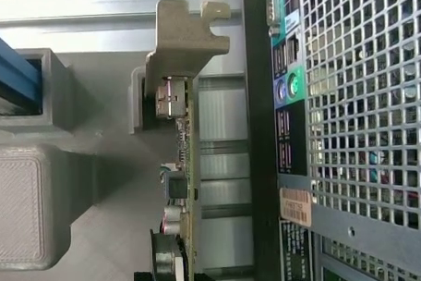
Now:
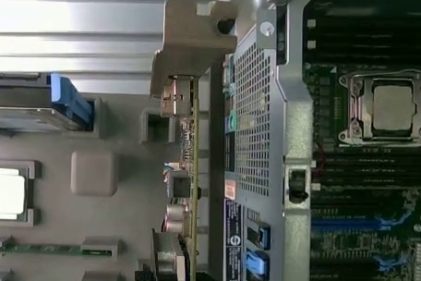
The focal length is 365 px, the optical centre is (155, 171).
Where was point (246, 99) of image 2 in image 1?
[342, 25]
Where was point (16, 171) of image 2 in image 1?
out of view
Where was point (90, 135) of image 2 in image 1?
[39, 122]
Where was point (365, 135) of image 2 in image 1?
out of view
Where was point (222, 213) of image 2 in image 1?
[277, 244]
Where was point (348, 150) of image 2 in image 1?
out of view
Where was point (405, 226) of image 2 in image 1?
out of view
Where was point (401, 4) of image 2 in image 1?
out of view
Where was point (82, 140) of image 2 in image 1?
[33, 135]
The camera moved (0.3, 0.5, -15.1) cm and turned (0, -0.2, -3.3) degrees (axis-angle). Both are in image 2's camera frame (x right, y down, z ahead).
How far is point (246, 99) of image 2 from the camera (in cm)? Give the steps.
Match in image 1: (342, 25)
Lens distortion: small
Without the rotation = (342, 25) rotated by (0, 0.2, 3.3) degrees = (352, 36)
Shift in x = 352 - 246 = 106 px
Pixels from centre = 352 - 155 = 197 px
Depth = (focal length · move right - pixels from centre · move ahead) / shift = (365 · 0.3 - 197 · (-15.1)) / 106 = (109.5 - (-2974.7)) / 106 = 3084.2 / 106 = 29.1 cm
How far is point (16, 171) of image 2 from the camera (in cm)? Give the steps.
Match in image 1: out of view, so can't triangulate
Estimated depth ≈ 35.3 cm
